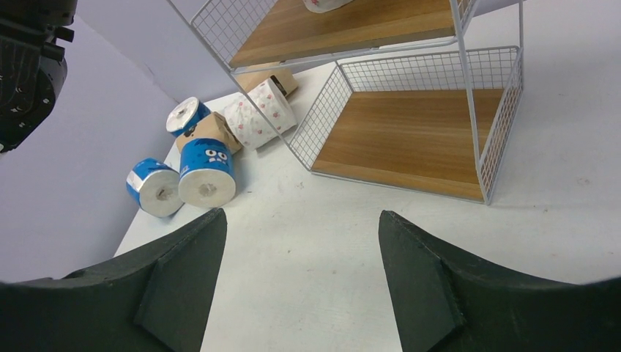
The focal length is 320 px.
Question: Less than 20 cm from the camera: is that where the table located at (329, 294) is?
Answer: no

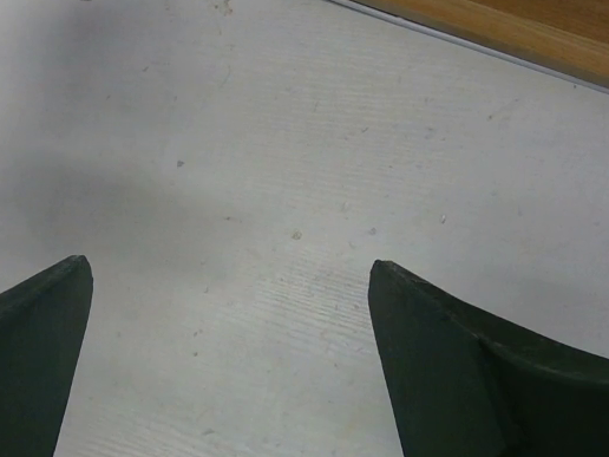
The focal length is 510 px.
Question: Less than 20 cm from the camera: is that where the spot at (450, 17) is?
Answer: no

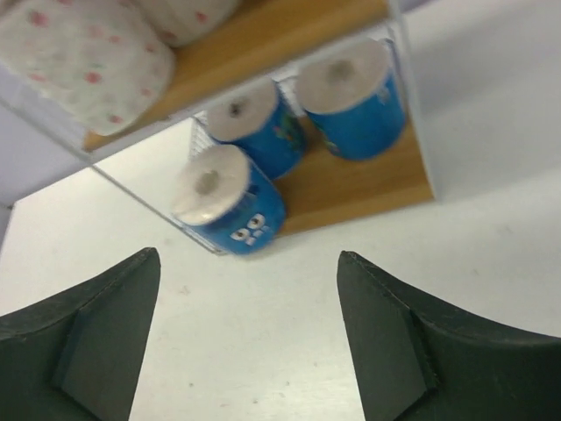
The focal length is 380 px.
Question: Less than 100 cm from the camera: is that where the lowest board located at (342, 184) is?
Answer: yes

